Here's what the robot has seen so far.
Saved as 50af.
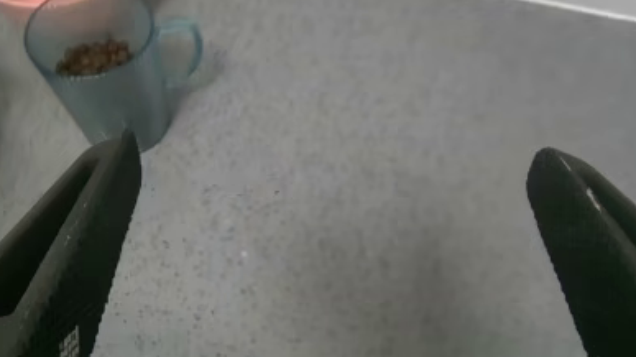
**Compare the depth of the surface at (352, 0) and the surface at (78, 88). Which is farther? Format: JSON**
{"value": "surface at (352, 0)"}

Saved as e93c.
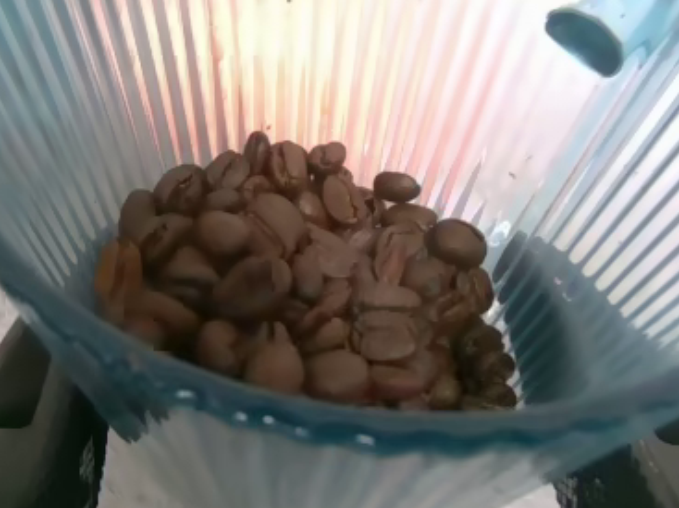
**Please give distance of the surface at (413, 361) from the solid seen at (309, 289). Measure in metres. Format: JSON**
{"value_m": 0.023}

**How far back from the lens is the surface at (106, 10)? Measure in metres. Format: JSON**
{"value_m": 0.100}

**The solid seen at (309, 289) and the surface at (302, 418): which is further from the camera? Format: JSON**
{"value": "solid seen at (309, 289)"}

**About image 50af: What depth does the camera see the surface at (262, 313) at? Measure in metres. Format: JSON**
{"value_m": 0.367}

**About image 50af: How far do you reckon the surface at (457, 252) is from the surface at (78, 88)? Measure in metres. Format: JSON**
{"value_m": 0.288}

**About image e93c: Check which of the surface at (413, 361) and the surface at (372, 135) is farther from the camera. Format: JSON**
{"value": "surface at (372, 135)"}

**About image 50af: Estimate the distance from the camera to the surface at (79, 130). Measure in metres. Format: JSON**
{"value_m": 0.431}

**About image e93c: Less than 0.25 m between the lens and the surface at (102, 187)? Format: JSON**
{"value": true}

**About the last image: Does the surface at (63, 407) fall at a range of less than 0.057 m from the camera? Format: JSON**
{"value": false}

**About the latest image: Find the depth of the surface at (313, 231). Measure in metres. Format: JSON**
{"value_m": 0.115}

